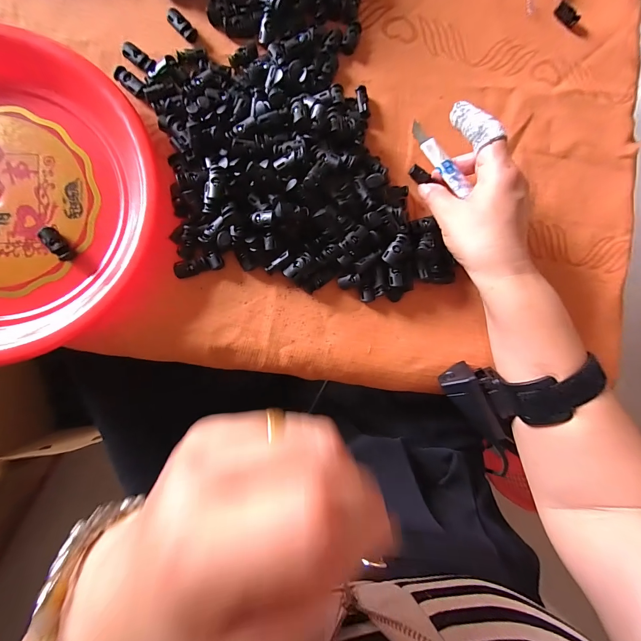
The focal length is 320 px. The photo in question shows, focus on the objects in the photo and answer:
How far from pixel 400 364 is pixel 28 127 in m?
0.38

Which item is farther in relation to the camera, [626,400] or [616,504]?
[626,400]

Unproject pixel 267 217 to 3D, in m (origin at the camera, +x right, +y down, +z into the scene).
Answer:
(-0.044, -0.084, 0.258)

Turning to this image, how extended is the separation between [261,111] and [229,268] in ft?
0.43

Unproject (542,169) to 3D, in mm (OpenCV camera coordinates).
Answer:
(225, -154, 340)

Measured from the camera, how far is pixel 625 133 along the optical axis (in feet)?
1.17

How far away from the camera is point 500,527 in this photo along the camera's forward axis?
1.022 feet

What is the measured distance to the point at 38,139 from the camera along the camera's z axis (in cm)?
25.4

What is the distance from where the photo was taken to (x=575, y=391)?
0.24 meters

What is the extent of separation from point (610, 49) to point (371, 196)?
13.19 inches

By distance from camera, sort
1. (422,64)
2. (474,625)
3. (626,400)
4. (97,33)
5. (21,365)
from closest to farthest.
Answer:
(474,625)
(97,33)
(422,64)
(21,365)
(626,400)

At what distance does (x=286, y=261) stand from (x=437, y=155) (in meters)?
0.16

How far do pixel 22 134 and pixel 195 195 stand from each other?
15.3cm

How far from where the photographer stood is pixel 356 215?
0.27 metres

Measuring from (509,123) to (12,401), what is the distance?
85.0 cm

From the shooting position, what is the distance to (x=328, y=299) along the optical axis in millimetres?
293

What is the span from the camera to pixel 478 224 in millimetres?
253

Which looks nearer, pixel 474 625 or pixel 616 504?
pixel 474 625

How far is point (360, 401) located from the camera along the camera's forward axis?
36.1cm

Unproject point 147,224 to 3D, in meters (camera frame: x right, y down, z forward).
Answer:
(-0.140, -0.077, 0.249)

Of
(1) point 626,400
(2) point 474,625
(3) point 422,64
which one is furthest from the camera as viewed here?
(1) point 626,400

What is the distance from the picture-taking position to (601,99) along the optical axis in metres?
0.35

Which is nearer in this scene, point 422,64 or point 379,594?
point 379,594
